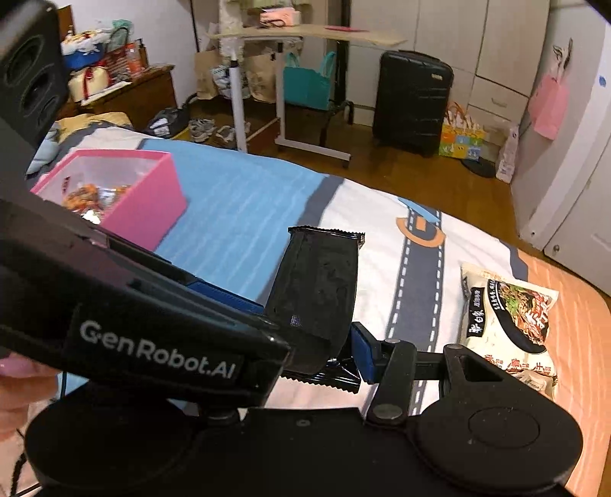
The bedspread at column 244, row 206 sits 44 cm from the camera.
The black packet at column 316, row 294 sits 16 cm from the camera.
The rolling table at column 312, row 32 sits 64 cm from the camera.
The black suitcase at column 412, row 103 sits 115 cm from the camera.
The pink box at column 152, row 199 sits 35 cm from the camera.
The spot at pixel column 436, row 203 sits 114 cm from the camera.
